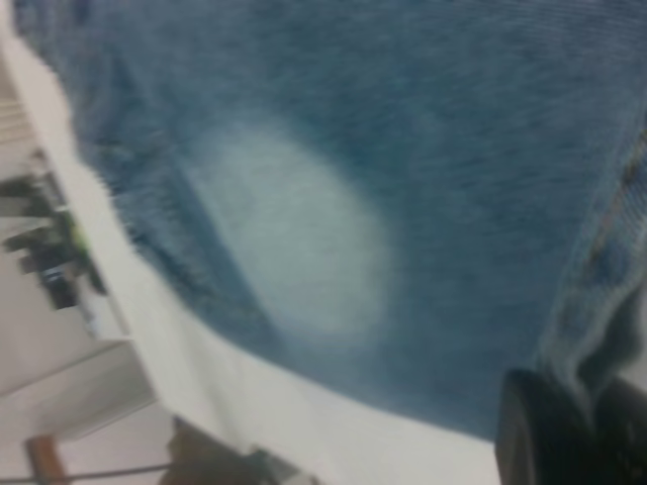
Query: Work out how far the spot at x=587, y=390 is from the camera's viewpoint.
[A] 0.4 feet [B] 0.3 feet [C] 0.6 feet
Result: [A]
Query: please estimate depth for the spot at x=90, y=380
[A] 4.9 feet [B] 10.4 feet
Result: [B]
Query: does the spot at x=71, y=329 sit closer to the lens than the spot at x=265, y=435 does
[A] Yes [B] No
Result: [B]
